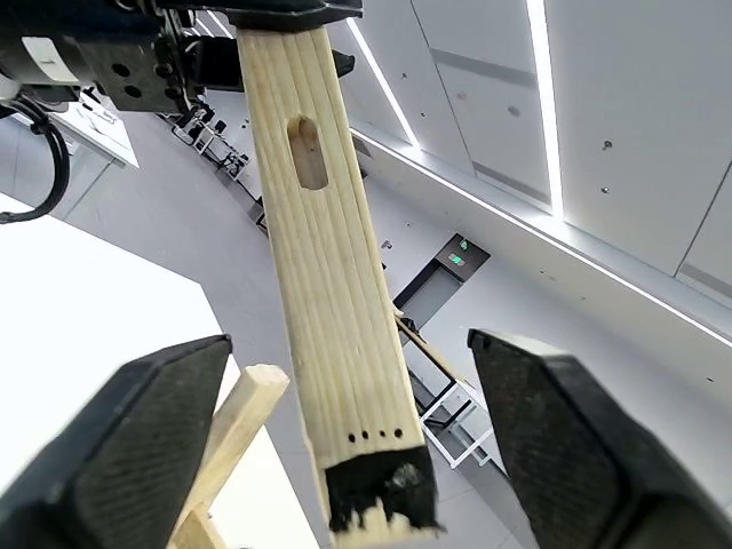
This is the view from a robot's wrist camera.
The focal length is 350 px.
**Say the depth of the spot at x=522, y=452.**
7.3 centimeters.

**Depth reading at the spot at x=326, y=54?**
13.0 centimeters.

**Quick one: depth of the spot at x=324, y=439?**
9.7 centimeters.

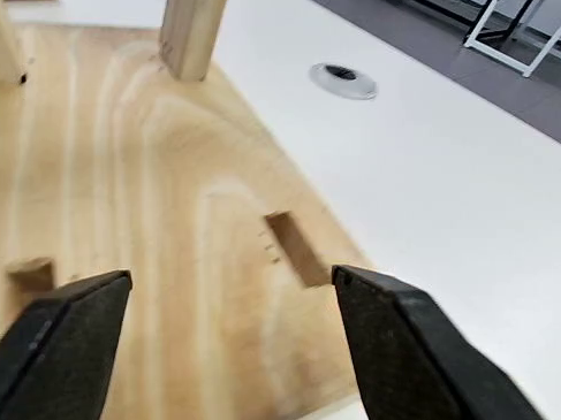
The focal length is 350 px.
**Say the depth of the spot at x=104, y=265.**
11.3 centimeters.

**Depth reading at the spot at x=176, y=89?**
19.8 centimeters.

**Quick one: depth of the spot at x=62, y=270?**
10.8 centimeters.

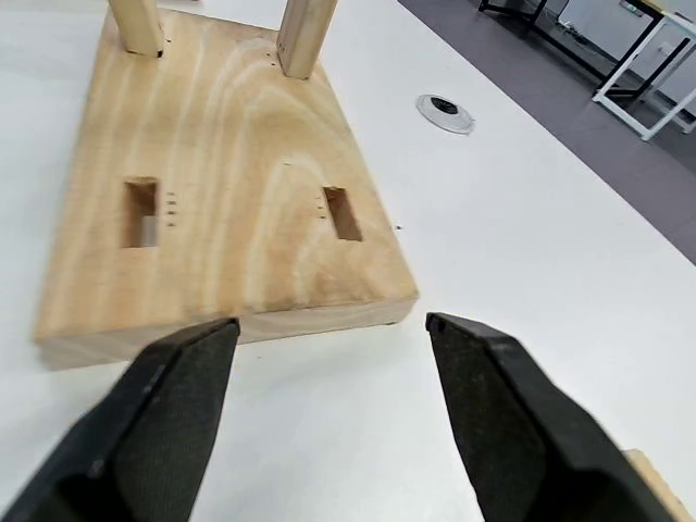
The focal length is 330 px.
**Say the depth of the spot at x=293, y=360.**
15.4 centimeters.

**Depth reading at the spot at x=230, y=131?**
17.8 centimeters.

**Quick one: depth of the spot at x=136, y=48?**
18.9 centimeters.

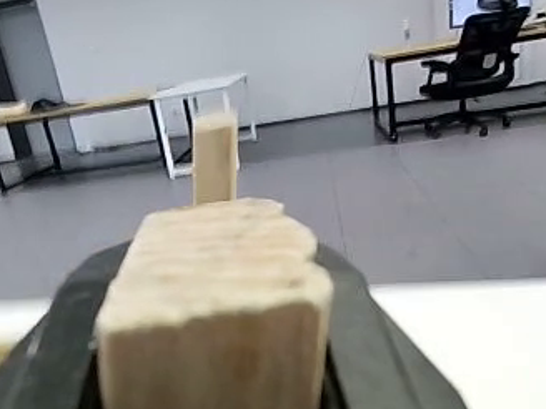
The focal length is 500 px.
**Say the depth of the spot at x=358, y=291.**
7.5 centimeters.

**Depth reading at the spot at x=77, y=361?**
6.1 centimeters.

**Quick one: depth of the spot at x=147, y=281?**
6.6 centimeters.

